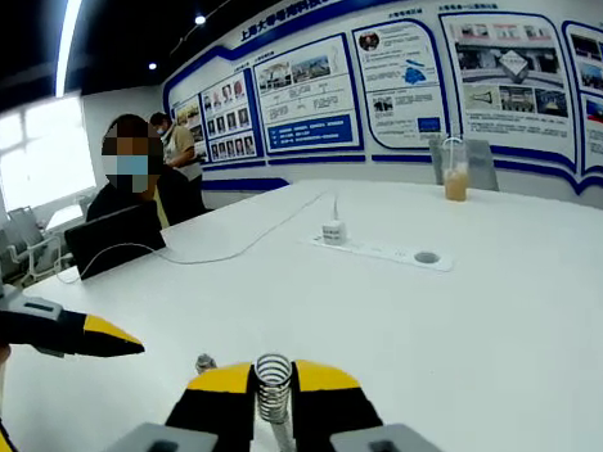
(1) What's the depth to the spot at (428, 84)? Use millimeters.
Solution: 1660 millimeters.
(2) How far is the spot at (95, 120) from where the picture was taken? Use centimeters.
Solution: 330.9 centimeters.
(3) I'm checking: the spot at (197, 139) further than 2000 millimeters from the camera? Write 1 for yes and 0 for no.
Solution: 1
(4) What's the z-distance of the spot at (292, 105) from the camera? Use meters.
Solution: 2.521 meters.
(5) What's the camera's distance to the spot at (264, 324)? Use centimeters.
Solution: 29.1 centimeters.
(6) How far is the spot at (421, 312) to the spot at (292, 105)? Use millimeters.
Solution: 2604 millimeters.
